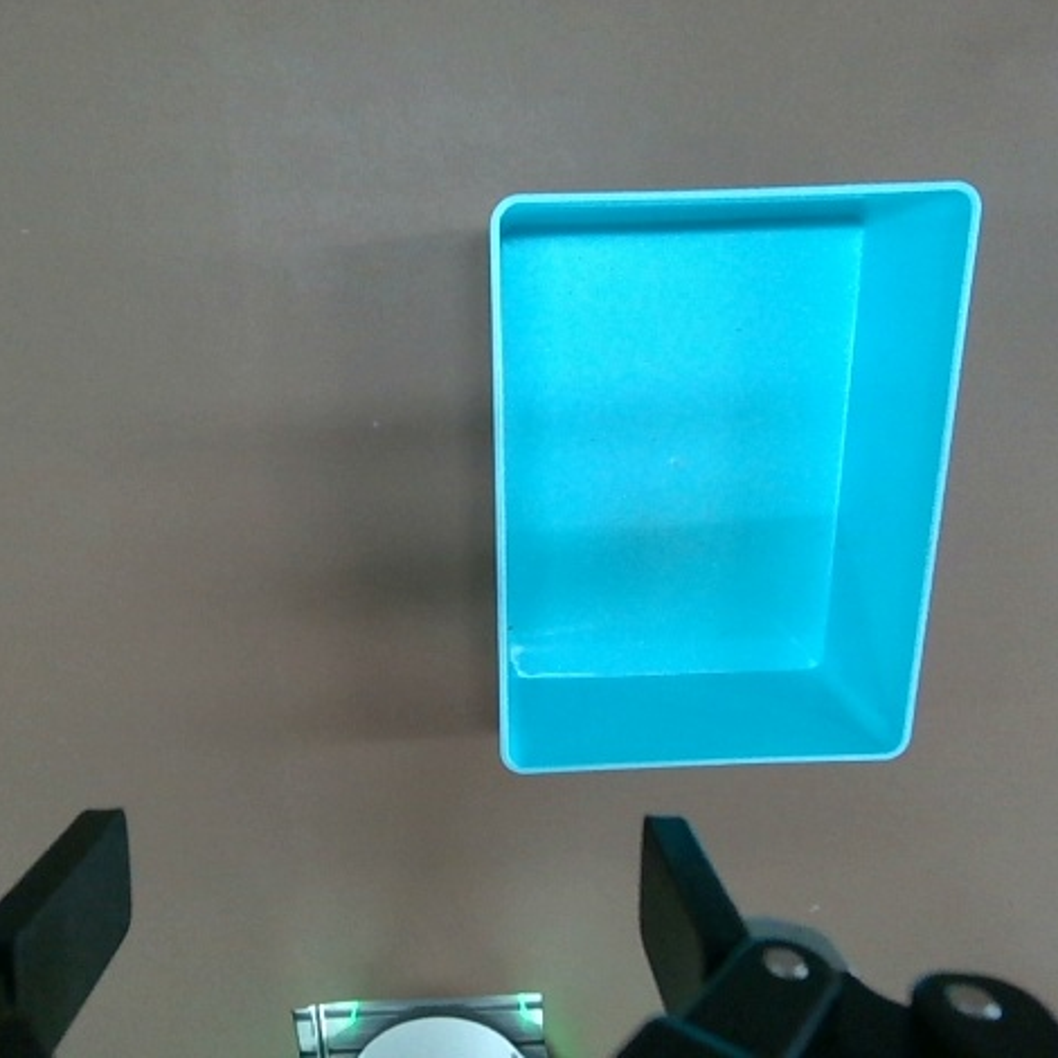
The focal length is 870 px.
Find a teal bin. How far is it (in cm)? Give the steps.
Pixel: (728, 365)
Endpoints: (495, 481), (943, 473)
Size in the image = sqrt((943 - 495)^2 + (481 - 473)^2) = 448 px
Real size ≈ 25.5 cm
Depth = focal length * real size / size in the image = 870 * 25.5 / 448 = 49.5 cm
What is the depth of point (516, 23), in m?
0.487
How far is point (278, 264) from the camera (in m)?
0.524
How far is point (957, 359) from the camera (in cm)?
44.4
